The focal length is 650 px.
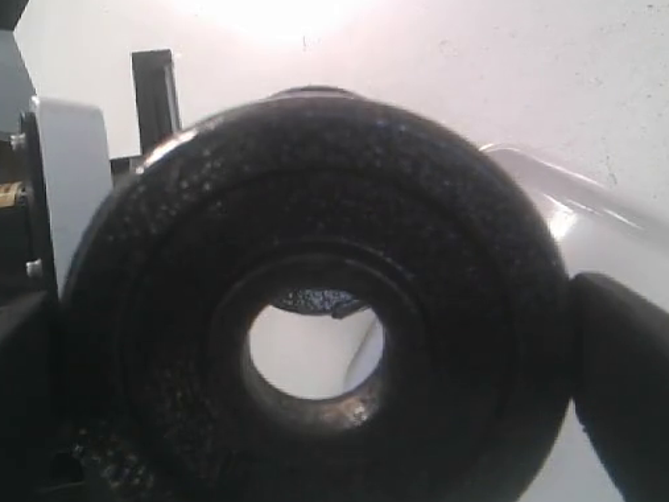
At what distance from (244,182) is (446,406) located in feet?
0.155

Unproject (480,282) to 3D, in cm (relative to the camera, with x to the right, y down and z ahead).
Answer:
(2.3, 0.5, 10.3)

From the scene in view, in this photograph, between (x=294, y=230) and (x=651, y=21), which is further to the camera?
(x=651, y=21)

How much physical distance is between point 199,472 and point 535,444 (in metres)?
0.053

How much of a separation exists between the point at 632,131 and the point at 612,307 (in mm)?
277

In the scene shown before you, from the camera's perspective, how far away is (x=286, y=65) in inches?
18.99

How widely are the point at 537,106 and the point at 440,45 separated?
8.8 centimetres

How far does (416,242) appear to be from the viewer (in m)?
0.101

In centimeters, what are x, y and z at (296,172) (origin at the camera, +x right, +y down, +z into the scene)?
(-0.6, -1.2, 9.8)

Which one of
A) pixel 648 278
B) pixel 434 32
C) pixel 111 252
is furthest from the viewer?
pixel 434 32

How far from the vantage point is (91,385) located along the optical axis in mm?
101

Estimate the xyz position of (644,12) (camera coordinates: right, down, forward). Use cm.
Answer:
(16.7, -12.9, 35.6)

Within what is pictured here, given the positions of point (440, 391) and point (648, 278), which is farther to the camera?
point (648, 278)

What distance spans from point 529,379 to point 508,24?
0.349 meters

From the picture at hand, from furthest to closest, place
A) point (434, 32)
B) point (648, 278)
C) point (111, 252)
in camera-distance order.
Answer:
point (434, 32), point (648, 278), point (111, 252)

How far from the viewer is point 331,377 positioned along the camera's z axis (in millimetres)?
419

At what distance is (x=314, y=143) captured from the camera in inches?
3.81

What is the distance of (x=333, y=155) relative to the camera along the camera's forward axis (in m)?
0.097

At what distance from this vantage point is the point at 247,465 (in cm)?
10.5

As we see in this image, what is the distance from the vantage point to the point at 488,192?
100mm

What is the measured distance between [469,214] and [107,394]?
2.44 inches

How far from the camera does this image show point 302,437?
10.6 centimetres

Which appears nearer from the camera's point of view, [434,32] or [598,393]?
[598,393]
